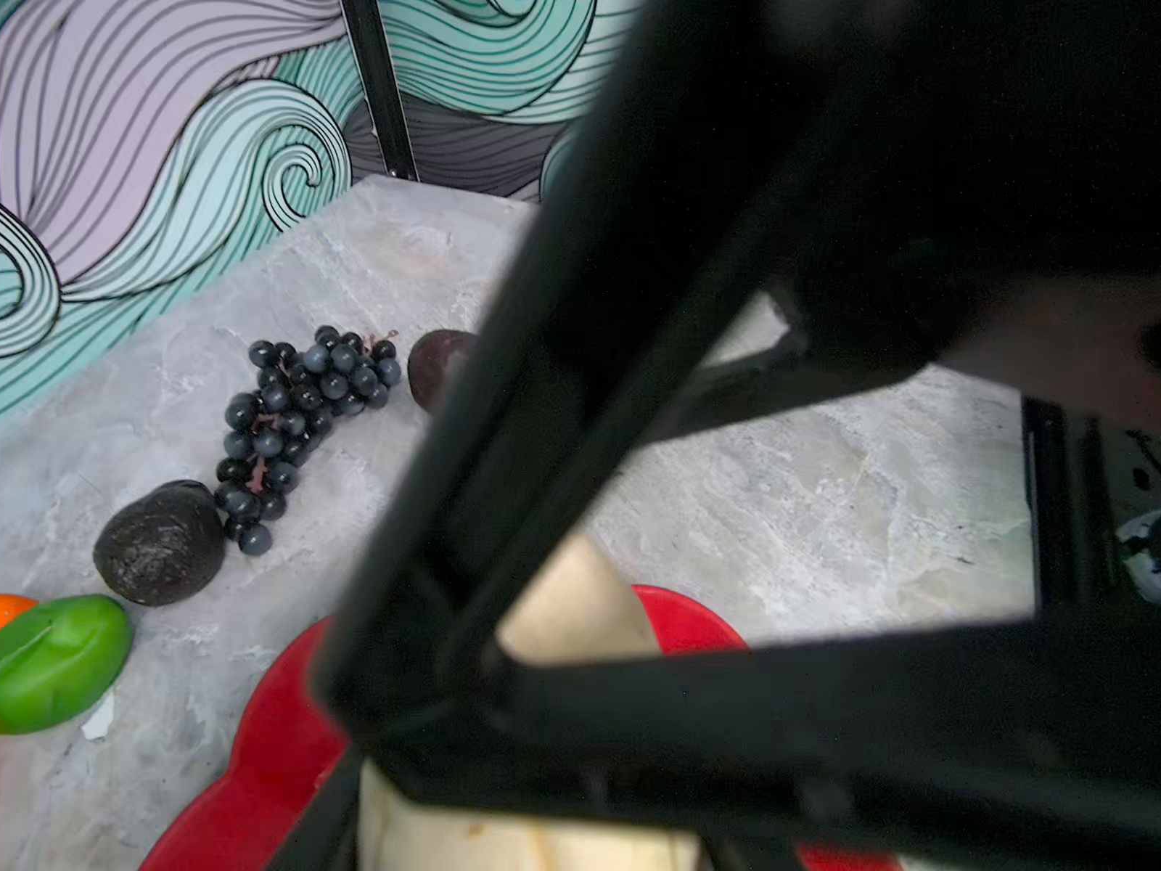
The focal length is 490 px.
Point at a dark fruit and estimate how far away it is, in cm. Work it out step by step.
Position in the image: (158, 549)
Edge pixels: (136, 500), (190, 595)
Span in the image = sqrt((190 - 136)**2 + (595 - 500)**2) = 109 px
Physical span ~ 5.7 cm
Distance = focal length * physical span / span in the image = 490 * 5.7 / 109 = 25.6 cm
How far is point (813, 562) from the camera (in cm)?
26.8
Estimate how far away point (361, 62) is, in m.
0.622
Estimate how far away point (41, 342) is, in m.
0.445
